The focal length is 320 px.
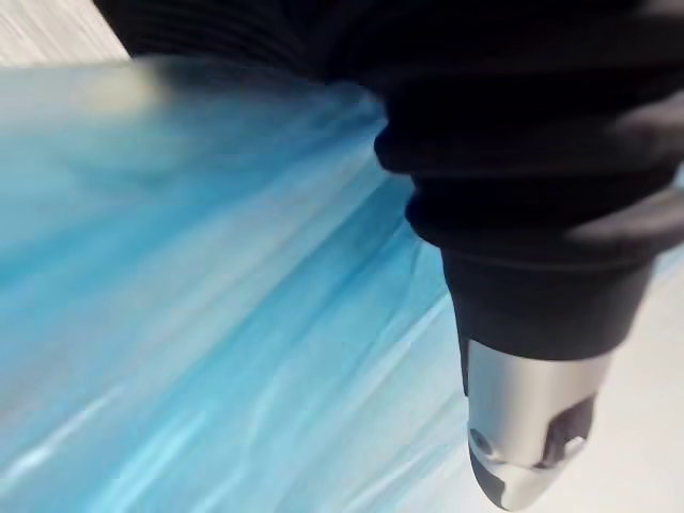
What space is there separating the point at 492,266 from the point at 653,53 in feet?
0.130

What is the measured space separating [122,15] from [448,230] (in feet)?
0.516

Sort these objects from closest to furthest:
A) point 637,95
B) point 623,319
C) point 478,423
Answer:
point 637,95 < point 623,319 < point 478,423

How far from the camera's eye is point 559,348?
0.230ft

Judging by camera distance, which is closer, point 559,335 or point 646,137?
point 646,137

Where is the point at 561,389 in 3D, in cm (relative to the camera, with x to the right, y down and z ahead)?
(5.0, 2.9, 7.6)

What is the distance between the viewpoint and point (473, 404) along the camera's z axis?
0.093m

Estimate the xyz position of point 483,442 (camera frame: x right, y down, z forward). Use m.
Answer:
(0.039, 0.052, 0.095)

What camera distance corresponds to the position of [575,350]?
6.9cm

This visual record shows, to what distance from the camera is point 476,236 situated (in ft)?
0.211

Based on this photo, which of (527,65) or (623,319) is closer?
(527,65)

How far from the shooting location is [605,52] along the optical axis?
0.138 feet

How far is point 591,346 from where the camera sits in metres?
0.069

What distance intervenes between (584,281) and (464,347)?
36 millimetres

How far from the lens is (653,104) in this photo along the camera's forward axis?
1.78 inches

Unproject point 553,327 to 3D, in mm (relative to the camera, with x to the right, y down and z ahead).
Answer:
(43, 13, 68)

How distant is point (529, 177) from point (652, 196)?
0.80 inches

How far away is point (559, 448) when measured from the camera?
0.087 metres

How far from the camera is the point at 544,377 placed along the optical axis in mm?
75

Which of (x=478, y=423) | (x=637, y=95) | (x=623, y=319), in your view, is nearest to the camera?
(x=637, y=95)

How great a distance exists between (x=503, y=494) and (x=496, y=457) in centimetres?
1.7
